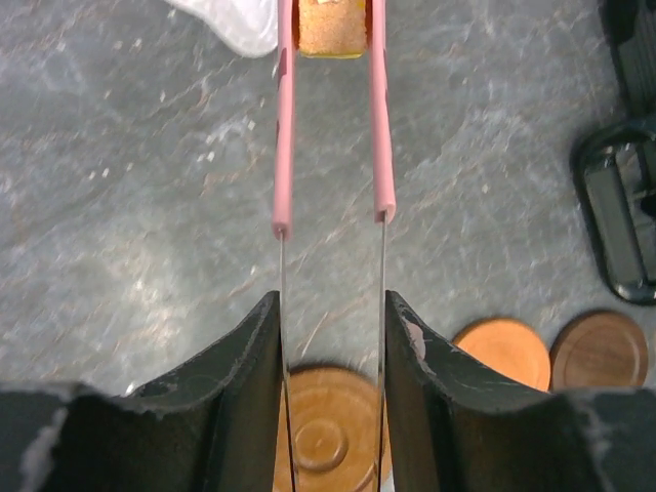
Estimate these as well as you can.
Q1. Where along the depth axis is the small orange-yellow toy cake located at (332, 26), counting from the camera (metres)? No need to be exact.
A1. 0.16 m

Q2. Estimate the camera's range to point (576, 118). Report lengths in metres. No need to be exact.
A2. 0.32 m

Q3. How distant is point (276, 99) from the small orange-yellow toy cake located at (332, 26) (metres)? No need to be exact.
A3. 0.12 m

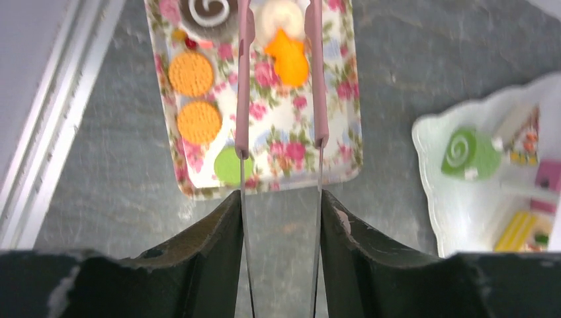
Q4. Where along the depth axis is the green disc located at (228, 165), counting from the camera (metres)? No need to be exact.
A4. 0.32 m

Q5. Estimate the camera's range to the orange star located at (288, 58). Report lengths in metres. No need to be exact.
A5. 0.29 m

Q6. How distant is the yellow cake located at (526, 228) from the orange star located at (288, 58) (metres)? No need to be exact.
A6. 0.37 m

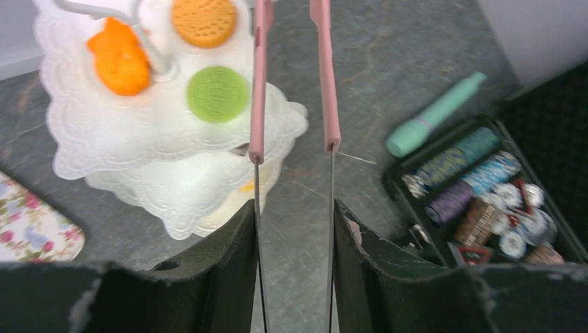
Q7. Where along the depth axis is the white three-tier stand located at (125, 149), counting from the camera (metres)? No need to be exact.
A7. 0.20 m

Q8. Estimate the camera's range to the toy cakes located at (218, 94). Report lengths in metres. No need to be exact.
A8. 0.22 m

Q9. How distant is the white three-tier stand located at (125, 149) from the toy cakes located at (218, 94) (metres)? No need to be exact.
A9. 0.07 m

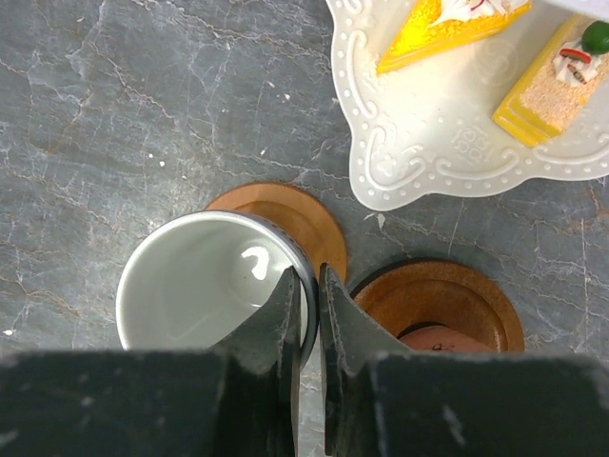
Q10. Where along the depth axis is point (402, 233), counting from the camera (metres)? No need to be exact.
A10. 0.23 m

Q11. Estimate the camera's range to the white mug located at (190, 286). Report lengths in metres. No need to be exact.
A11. 0.17 m

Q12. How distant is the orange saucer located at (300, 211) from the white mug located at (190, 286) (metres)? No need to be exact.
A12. 0.08 m

